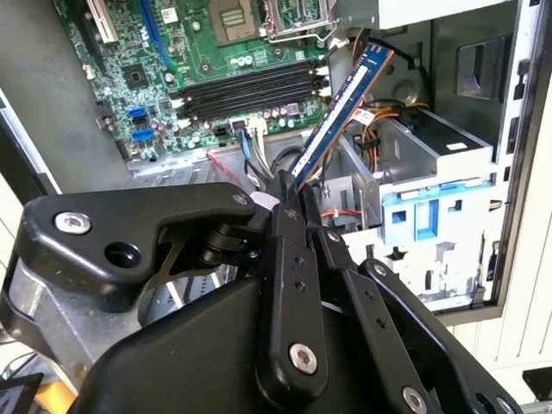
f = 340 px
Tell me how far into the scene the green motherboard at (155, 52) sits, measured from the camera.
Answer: Roughly 33.5 centimeters.
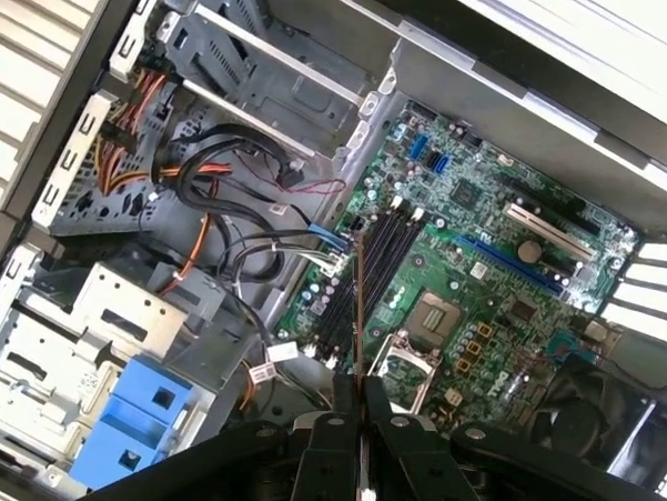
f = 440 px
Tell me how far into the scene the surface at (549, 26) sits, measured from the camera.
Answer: Roughly 38.9 centimeters.
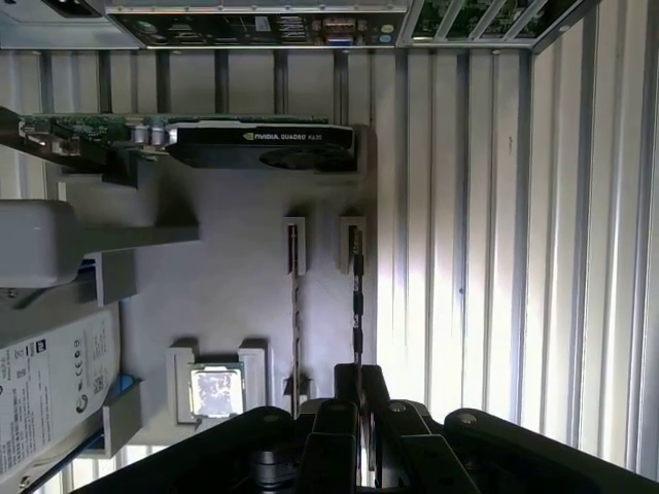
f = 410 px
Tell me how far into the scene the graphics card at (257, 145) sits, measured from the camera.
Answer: Roughly 18.8 centimeters.
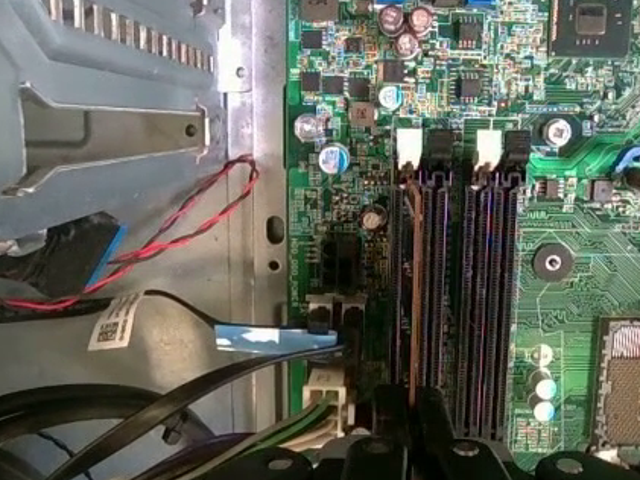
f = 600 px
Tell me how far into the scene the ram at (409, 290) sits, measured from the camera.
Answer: Roughly 16.8 centimeters.
